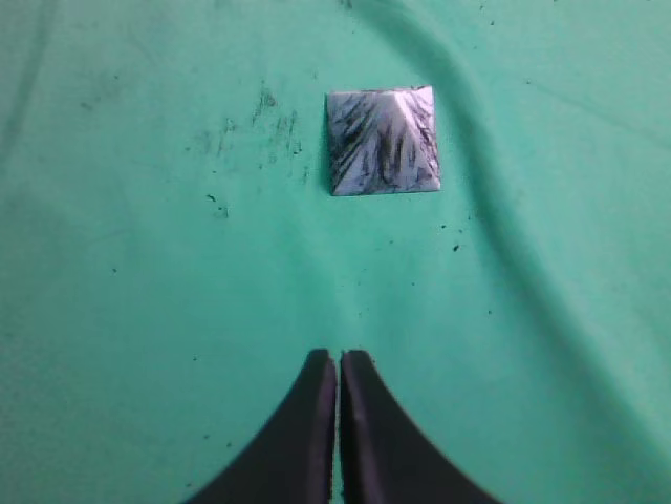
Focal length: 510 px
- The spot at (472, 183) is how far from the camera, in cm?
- approximately 28.7 centimetres
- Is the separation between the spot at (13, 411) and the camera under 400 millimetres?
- yes
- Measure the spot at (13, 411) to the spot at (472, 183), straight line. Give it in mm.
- approximately 266 millimetres
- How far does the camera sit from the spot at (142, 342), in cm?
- approximately 26.6 centimetres
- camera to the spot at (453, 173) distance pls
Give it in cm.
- approximately 28.8 centimetres
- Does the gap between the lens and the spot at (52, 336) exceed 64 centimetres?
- no
